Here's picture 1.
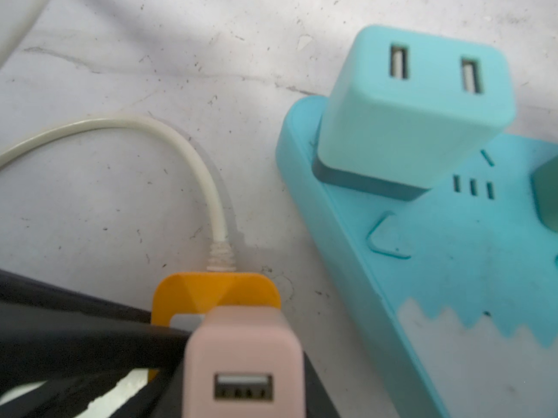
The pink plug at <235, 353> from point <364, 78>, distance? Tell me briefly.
approx 6.7 cm
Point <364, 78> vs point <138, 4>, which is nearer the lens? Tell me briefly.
Looks like point <364, 78>.
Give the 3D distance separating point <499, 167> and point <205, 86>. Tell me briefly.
~13.9 cm
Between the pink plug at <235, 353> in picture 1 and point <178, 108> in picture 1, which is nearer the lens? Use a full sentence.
It looks like the pink plug at <235, 353> in picture 1 is nearer.
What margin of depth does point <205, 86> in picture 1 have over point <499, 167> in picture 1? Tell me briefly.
Something like 2.9 cm.
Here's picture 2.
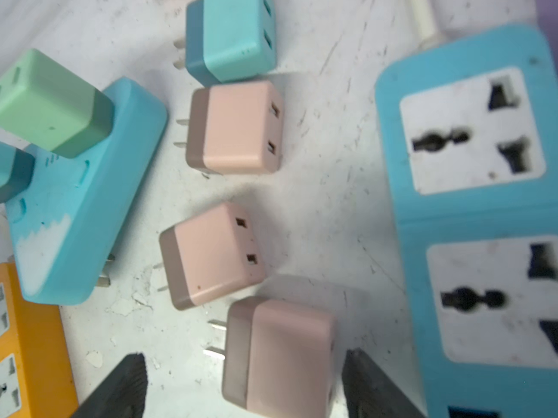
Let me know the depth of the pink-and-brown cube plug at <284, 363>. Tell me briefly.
It's 12.0 cm away.
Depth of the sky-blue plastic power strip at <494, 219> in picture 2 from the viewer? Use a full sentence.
The sky-blue plastic power strip at <494, 219> in picture 2 sits about 9.9 cm away.
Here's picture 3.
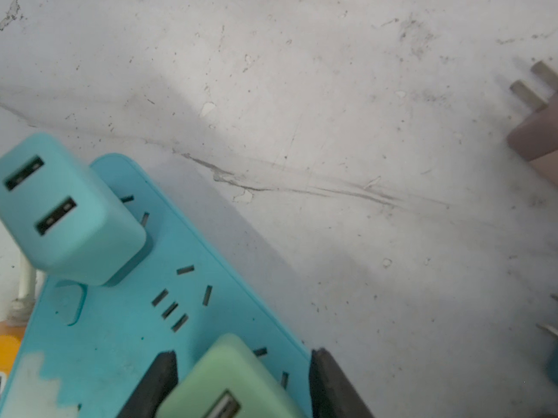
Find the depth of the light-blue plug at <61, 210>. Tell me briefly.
Roughly 7.7 cm.
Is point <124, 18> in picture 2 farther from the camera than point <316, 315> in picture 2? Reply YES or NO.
YES
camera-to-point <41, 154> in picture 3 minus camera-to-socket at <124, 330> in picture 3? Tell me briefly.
Roughly -2.7 cm.
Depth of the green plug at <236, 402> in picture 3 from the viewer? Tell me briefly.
Maybe 6.8 cm.
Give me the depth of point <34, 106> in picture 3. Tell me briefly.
Approximately 17.2 cm.
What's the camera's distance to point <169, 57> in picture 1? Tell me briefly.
It's about 15.7 cm away.
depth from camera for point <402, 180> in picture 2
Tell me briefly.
Its depth is about 10.9 cm.
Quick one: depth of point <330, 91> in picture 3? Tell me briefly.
The camera is 16.5 cm from point <330, 91> in picture 3.
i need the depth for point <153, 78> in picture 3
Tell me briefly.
Point <153, 78> in picture 3 sits about 17.2 cm away.
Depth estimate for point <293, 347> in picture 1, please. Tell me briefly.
The camera is 6.3 cm from point <293, 347> in picture 1.
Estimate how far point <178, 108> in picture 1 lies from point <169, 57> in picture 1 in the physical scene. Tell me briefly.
It's about 3.1 cm.
